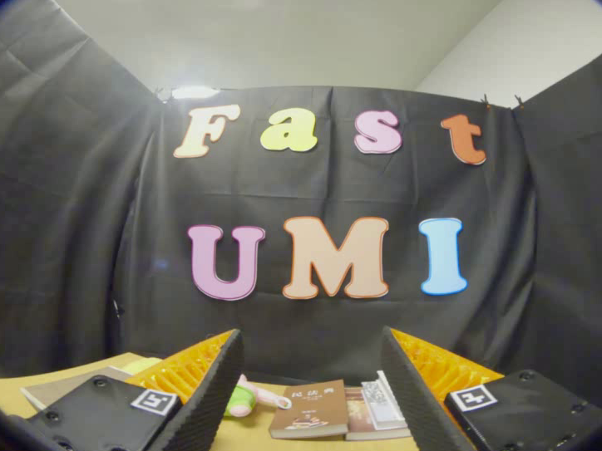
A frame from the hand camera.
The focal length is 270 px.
Prompt: Where along the depth axis is the brown book at (311, 410), counting from the camera in cm?
Response: The distance from the camera to the brown book at (311, 410) is 49.9 cm.

Prompt: Taking 50 cm as the threshold, is the surface at (372, 144) beyond it from the camera? Answer yes or no.
Response: Yes

Prompt: How much distance separates the camera from the surface at (492, 303) in cm?
Response: The range from the camera to the surface at (492, 303) is 79.9 cm.

Prompt: Tell me the distance between the brown book at (311, 410) and the surface at (431, 36). Measure in cm.
Response: The actual distance between the brown book at (311, 410) and the surface at (431, 36) is close to 313.3 cm.

Prompt: i need the depth for the surface at (388, 72)
Measure in cm.
Response: Seen from the camera, the surface at (388, 72) lies at a depth of 241.0 cm.

Prompt: How far away does the surface at (152, 170) sit from the point where this was shot in cm?
Response: Measured from the camera, the surface at (152, 170) is 113.0 cm away.

Prompt: Give the depth of the surface at (431, 36) relative to the camera. Measure in cm.
Response: In camera coordinates, the surface at (431, 36) has a depth of 176.7 cm.

Prompt: Please tell me the depth of the surface at (404, 197) as seen from the camera. Measure in cm.
Response: The surface at (404, 197) sits 98.2 cm from the camera.

